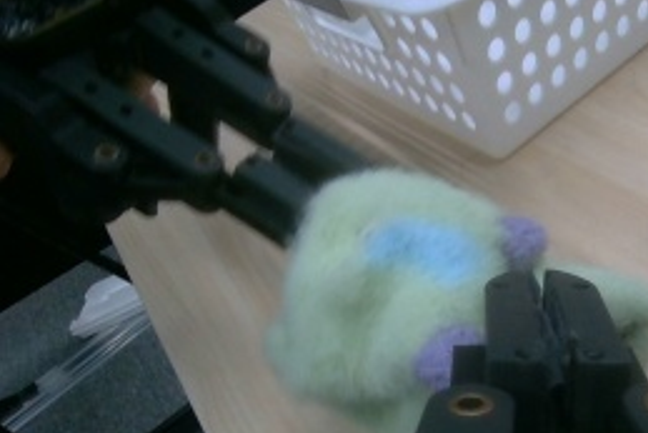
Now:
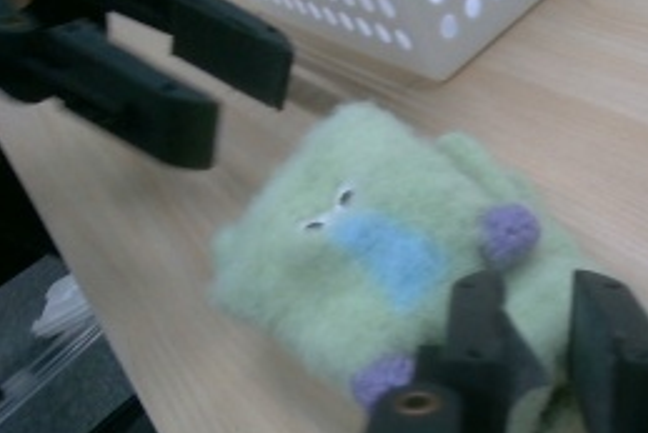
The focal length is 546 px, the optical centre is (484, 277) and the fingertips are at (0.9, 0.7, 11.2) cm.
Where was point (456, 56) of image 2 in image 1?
[516, 136]
